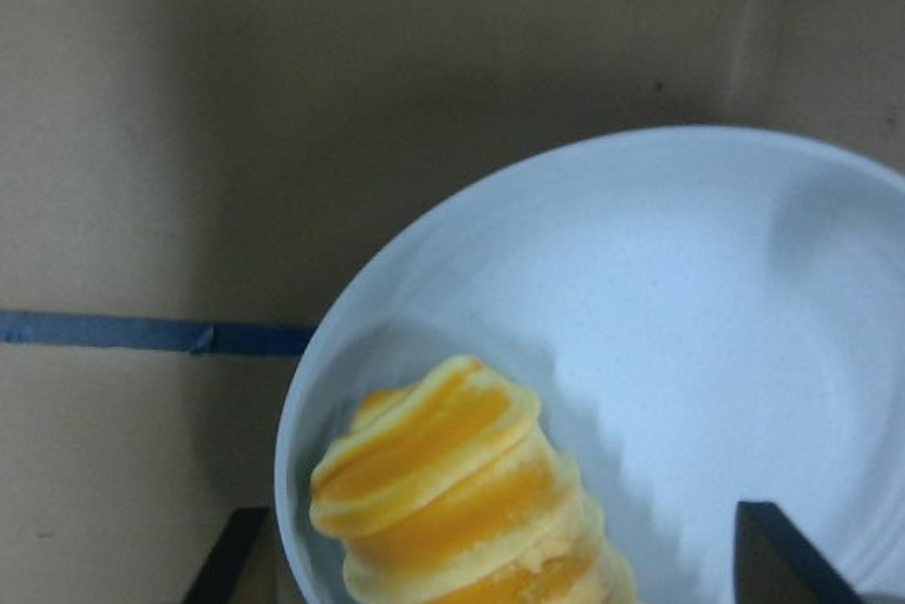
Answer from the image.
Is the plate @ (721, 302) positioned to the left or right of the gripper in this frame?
right
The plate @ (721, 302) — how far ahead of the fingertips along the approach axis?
around 5.0 centimetres
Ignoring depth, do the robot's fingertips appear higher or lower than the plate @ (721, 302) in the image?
lower
